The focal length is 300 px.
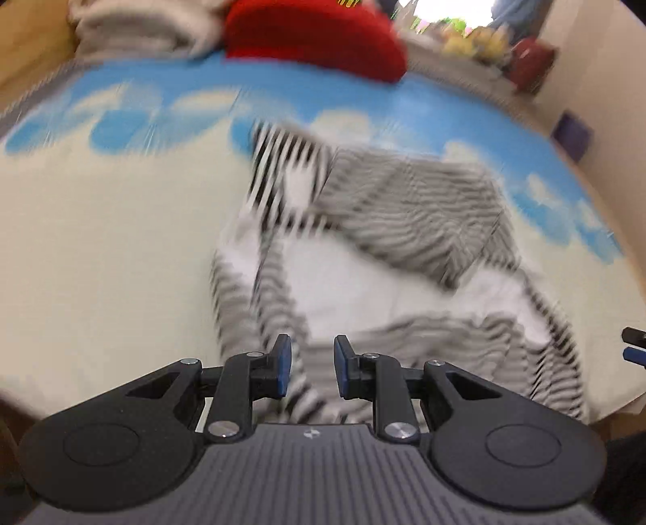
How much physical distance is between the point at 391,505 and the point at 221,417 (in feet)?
0.142

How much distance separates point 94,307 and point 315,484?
0.320m

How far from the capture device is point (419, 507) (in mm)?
37

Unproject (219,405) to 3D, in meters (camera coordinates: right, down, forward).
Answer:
(-0.024, 0.035, 0.068)

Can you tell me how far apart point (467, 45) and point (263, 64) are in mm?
1051

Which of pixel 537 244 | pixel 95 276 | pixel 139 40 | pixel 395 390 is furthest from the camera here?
pixel 139 40

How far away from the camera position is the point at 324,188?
37.4 centimetres

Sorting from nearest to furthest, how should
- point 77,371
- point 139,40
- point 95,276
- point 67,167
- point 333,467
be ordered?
point 333,467, point 77,371, point 95,276, point 67,167, point 139,40

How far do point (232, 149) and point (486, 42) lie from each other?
148.1cm

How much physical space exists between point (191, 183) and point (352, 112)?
0.421m

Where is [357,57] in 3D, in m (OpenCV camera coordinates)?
(0.127, -0.628, 0.726)

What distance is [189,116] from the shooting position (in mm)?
483

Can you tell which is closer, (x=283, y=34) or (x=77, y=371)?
(x=77, y=371)

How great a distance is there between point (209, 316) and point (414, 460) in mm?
268

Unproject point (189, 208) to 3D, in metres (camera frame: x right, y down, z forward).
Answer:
(-0.161, -0.077, 0.357)

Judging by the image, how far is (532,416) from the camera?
0.176 ft

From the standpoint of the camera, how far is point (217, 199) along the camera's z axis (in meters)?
0.376

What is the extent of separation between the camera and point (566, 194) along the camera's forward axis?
2.305 ft

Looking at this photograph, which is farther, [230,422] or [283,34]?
[283,34]

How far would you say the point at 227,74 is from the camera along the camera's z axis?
62.7 cm

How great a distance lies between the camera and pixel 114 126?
0.433 m

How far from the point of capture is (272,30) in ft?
2.114
